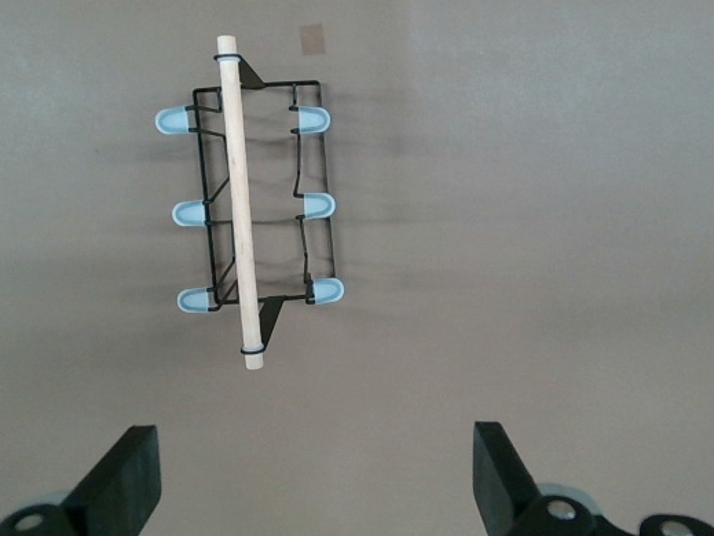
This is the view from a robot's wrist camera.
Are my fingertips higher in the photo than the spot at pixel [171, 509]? Yes.
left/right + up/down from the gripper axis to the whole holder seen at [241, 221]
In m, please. Go 0.07 m left and 0.05 m up.
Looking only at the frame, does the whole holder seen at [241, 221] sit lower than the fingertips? No.
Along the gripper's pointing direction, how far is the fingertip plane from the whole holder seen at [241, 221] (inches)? That'd be 9 in.
